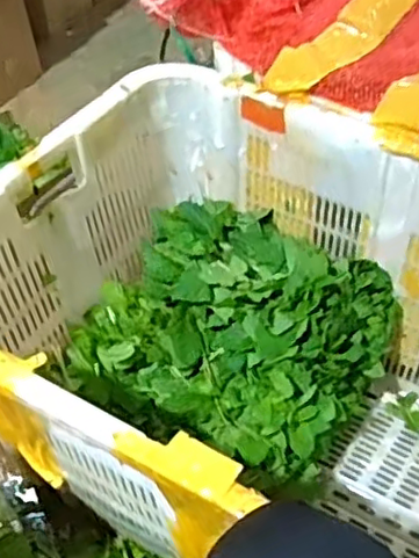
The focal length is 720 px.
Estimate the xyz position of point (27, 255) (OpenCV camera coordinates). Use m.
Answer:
(-0.195, -0.020, 0.806)

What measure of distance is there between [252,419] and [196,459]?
31.0 cm

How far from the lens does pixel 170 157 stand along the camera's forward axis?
37.11 inches

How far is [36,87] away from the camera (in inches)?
57.77

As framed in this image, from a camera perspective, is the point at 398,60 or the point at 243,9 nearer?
the point at 398,60

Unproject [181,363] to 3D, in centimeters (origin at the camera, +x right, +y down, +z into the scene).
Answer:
(-3.2, 10.3, 84.9)

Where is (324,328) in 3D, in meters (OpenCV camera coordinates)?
(0.131, 0.059, 0.808)

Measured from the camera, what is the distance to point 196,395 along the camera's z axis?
0.824m

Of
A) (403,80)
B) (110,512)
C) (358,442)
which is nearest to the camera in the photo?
(110,512)

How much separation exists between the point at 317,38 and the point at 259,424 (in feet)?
1.442

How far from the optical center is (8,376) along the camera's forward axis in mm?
582

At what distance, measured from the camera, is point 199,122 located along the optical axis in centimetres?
91.2

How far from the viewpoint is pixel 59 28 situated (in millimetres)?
1583

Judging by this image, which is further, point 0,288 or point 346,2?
point 346,2

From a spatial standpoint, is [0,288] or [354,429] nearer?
[0,288]

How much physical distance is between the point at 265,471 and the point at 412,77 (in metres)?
0.460

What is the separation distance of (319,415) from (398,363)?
0.183 meters

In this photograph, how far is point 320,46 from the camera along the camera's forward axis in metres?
0.845

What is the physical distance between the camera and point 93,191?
86.4cm

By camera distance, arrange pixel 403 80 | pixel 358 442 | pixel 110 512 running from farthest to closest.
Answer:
pixel 358 442
pixel 403 80
pixel 110 512

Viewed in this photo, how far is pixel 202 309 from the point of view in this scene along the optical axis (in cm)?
87.7

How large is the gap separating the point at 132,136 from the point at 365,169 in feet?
0.888

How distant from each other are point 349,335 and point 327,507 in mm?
209
